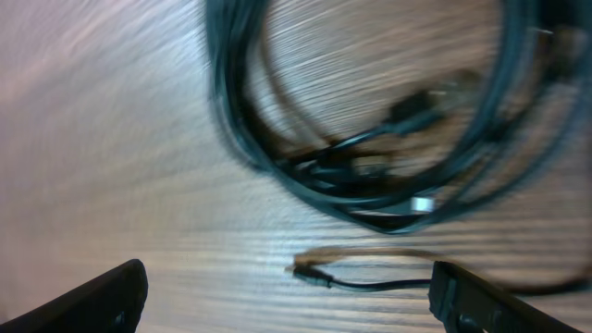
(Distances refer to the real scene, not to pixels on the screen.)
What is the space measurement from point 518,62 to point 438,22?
2.9 cm

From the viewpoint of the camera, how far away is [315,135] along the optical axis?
5.38 inches

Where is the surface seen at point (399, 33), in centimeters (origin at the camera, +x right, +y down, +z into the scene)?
(3.9, -4.8, 11.0)

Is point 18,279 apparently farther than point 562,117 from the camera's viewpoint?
Yes

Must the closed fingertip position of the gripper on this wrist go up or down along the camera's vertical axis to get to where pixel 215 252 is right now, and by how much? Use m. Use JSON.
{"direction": "down", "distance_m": 0.021}

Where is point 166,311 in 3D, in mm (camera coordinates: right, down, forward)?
(-101, 117, 240)

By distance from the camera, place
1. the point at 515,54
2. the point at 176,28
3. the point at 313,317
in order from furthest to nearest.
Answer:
the point at 313,317
the point at 176,28
the point at 515,54

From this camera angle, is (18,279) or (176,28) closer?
(176,28)

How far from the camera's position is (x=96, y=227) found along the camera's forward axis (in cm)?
23.8

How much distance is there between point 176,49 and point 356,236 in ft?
0.42

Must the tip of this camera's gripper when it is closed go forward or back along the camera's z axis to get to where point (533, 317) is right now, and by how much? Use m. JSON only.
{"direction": "back", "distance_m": 0.034}

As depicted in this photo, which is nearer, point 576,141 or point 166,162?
point 576,141

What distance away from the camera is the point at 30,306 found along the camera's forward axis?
14.17 inches

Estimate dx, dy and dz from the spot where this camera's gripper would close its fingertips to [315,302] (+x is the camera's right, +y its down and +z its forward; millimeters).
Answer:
(13, 43, 77)

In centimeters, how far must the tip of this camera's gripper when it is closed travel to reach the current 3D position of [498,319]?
5.4

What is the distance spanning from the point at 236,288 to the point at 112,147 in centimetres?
12.3

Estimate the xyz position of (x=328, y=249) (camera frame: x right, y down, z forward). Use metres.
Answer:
(0.019, 0.043, 0.155)

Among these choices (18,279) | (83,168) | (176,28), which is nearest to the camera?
(176,28)

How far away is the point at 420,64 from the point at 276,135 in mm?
69

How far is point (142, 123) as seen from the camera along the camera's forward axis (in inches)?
7.00

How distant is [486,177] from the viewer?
114 millimetres

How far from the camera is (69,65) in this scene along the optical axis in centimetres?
18.6

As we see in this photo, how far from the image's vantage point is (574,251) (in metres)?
0.11

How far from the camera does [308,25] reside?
0.12 m

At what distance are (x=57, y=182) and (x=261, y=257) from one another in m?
0.19

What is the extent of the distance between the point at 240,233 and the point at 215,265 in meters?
0.04

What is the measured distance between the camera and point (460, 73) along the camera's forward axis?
106mm
